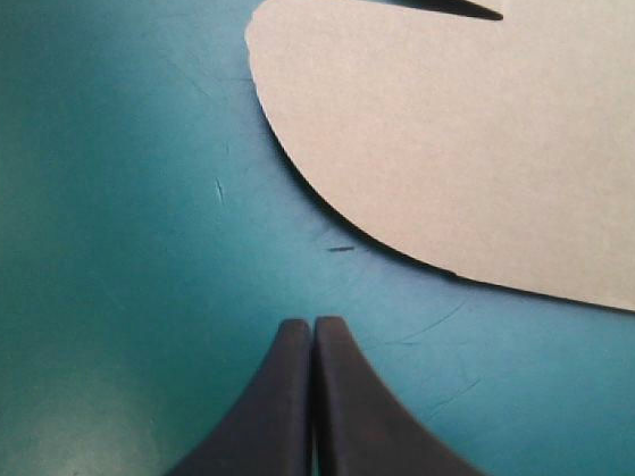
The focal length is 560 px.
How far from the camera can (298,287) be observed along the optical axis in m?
0.200

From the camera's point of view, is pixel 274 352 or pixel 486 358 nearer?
pixel 274 352

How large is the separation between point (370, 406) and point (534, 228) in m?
0.142

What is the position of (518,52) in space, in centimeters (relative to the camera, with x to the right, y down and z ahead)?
(7.8, -7.2, 21.8)

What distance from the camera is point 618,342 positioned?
19.7cm

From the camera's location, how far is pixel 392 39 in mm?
218

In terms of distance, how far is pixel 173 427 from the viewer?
7.48 inches

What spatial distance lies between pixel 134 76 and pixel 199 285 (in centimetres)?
8.6

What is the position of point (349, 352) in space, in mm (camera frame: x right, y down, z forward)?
(6, 20, 100)

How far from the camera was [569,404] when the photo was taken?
0.193 metres

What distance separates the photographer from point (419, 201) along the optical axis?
0.206 metres

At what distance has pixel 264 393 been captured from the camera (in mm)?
87

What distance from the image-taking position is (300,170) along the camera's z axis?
0.207 m

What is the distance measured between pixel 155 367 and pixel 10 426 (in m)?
0.050

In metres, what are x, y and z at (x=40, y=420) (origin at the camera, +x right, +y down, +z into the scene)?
(-0.092, 0.061, 0.190)

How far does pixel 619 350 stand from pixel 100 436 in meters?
0.176

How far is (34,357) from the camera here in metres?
0.194

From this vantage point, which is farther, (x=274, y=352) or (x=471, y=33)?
(x=471, y=33)

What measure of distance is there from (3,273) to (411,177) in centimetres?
15.0

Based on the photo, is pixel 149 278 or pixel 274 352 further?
pixel 149 278

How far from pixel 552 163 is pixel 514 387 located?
82mm
